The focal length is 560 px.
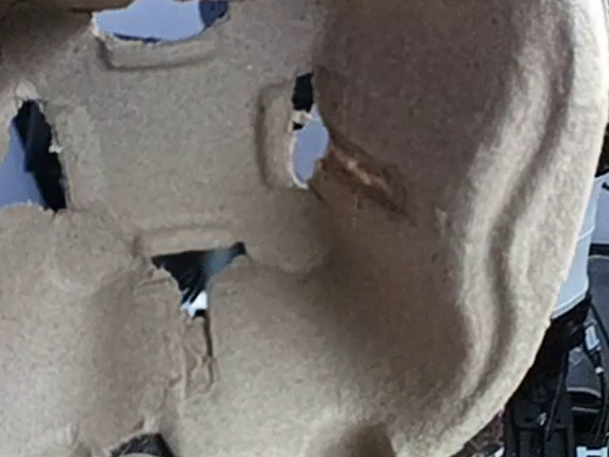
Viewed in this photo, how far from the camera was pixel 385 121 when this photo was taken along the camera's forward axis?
78 mm

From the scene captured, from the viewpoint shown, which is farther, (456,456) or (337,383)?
(456,456)

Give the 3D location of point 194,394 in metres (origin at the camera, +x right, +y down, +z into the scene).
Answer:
(-0.017, 0.027, 0.086)

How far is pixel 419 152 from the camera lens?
2.91 inches

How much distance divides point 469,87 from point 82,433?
0.079m

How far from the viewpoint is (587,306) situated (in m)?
0.538

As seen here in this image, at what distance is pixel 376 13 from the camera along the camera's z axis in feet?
0.239

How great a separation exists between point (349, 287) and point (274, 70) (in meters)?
0.038

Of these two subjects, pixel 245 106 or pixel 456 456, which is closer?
pixel 245 106

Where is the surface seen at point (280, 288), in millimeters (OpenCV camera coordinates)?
(-4, 11, 100)

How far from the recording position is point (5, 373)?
0.081 metres

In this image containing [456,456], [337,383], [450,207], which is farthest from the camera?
[456,456]

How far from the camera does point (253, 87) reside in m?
0.090

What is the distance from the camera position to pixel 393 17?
0.233ft

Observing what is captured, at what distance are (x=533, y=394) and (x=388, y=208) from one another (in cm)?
61.3

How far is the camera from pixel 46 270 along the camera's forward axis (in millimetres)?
90

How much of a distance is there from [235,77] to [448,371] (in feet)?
0.187

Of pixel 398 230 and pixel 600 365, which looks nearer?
pixel 398 230

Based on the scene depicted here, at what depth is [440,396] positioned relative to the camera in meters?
0.080

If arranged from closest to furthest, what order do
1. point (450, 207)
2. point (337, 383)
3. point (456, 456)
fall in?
point (450, 207), point (337, 383), point (456, 456)

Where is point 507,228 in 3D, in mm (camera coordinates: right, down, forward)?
(25, 0, 66)

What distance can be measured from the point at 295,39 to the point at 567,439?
0.629m

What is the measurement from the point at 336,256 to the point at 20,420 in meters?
0.061
